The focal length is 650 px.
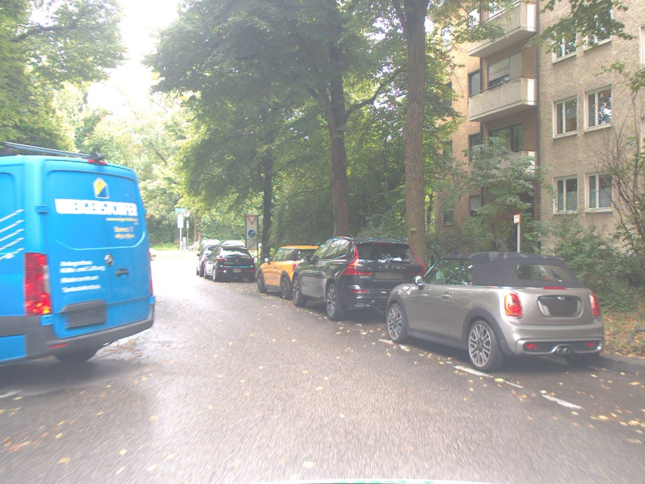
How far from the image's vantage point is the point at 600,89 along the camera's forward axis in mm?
22423

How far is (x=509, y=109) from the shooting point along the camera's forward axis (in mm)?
26393

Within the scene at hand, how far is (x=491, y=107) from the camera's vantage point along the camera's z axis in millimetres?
27540

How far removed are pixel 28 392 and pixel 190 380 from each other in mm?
1605

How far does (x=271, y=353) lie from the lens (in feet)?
29.5

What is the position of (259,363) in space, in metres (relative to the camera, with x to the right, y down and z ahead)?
(-0.79, 1.47, 8.31)

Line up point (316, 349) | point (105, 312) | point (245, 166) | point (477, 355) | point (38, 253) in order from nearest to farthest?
point (38, 253)
point (105, 312)
point (477, 355)
point (316, 349)
point (245, 166)

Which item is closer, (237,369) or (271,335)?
(237,369)

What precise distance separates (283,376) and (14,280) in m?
2.95

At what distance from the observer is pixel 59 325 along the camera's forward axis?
253 inches

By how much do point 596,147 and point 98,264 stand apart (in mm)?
20042

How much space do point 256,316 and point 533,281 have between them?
6.95m

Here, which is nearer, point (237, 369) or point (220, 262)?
point (237, 369)

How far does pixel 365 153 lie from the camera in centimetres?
2761

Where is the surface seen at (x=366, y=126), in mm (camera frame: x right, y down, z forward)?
(1755, -4387, 25832)

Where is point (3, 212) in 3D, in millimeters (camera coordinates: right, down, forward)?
(-2938, -262, 6129)

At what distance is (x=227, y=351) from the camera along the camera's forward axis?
30.0 ft

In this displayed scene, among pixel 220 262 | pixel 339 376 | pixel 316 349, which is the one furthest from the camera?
pixel 220 262

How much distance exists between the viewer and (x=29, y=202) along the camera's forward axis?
635cm

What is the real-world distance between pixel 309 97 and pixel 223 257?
7.76 m

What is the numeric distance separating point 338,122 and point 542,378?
1604cm

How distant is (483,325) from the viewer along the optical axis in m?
8.17

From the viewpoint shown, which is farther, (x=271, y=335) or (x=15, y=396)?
(x=271, y=335)
